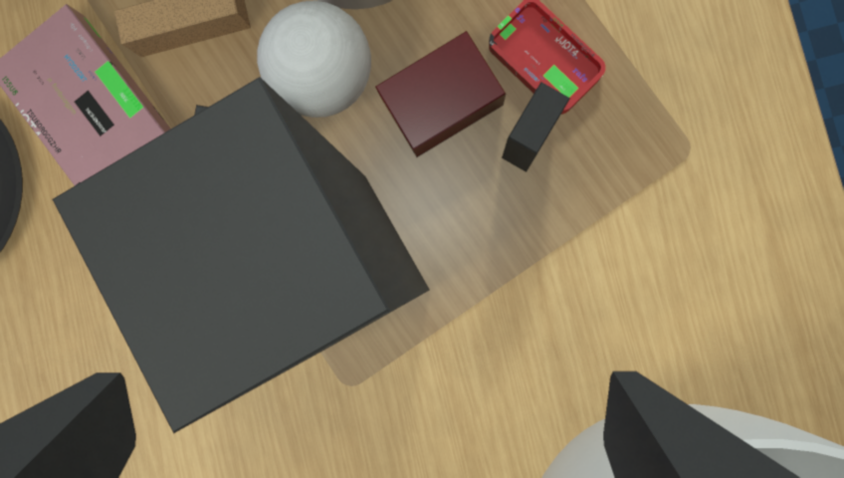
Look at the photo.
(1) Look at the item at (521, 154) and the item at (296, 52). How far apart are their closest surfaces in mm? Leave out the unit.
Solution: 91
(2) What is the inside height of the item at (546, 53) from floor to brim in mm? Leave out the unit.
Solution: 8
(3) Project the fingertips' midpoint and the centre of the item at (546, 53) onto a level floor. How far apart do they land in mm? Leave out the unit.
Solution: 172
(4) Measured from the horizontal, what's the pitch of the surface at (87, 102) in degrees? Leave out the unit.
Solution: 0
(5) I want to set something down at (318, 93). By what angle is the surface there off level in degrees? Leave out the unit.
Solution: 53
